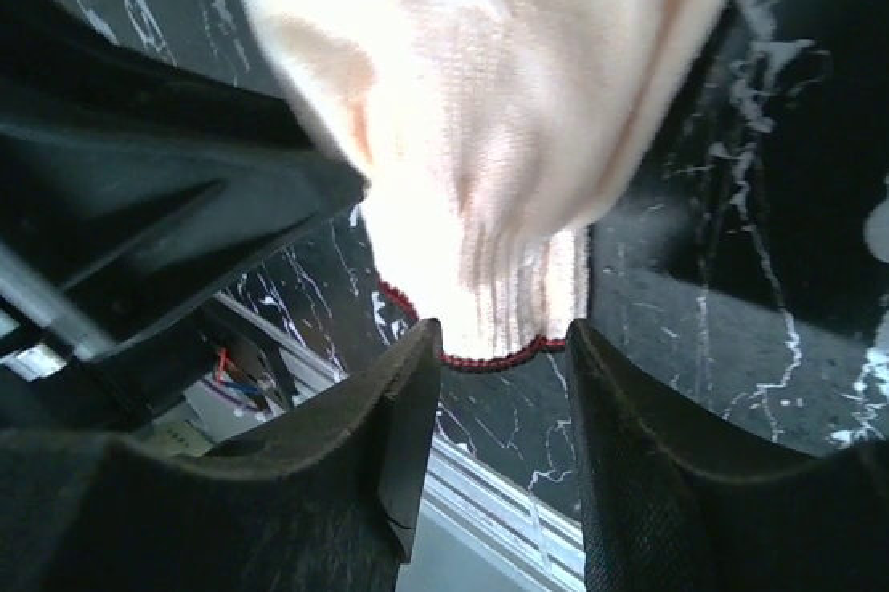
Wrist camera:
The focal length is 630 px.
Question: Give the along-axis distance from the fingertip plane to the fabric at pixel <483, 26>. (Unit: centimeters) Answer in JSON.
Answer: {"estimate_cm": 2.6}

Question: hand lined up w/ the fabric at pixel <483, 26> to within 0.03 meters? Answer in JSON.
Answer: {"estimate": false}

